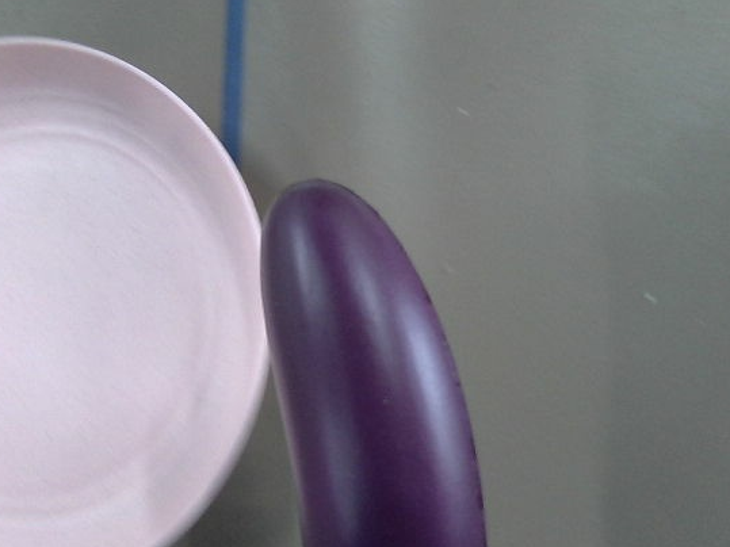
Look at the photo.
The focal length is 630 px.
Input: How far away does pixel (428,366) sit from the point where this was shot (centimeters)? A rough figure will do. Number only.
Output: 12
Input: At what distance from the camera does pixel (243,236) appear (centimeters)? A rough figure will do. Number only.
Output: 28
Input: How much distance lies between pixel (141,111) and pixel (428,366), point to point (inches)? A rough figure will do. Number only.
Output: 9
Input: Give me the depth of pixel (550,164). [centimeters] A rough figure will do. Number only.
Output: 29
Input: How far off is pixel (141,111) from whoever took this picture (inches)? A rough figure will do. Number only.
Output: 11
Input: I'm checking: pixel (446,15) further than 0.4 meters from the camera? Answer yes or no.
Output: No.
